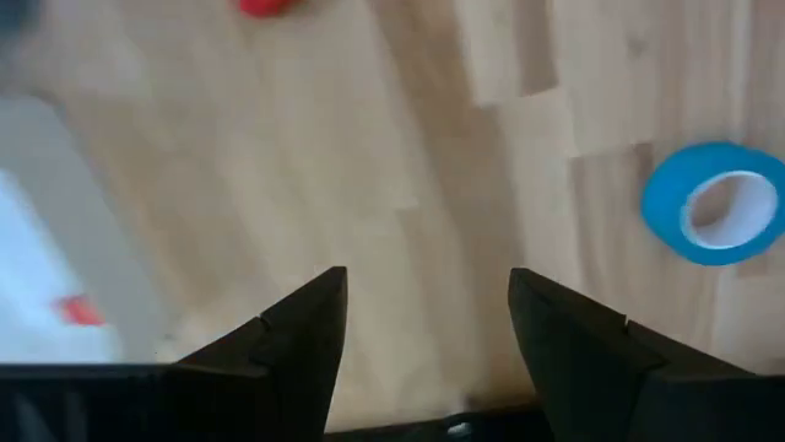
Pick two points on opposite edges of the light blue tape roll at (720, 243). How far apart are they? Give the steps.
Physical size ≈ 6.5 cm
Edges: (713, 143), (713, 264)
Apparent size = 264 - 143 = 121 px
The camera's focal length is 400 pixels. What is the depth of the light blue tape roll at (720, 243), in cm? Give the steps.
Distance from the camera = focal length × physical size / apparent size = 400 × 6.5 / 121 = 21.5 cm
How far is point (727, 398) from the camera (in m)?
0.045
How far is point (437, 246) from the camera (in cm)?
25.0
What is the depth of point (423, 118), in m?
0.222
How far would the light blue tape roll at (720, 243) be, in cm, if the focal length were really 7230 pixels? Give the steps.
Distance from the camera = focal length × physical size / apparent size = 7230 × 6.5 / 121 = 388.4 cm
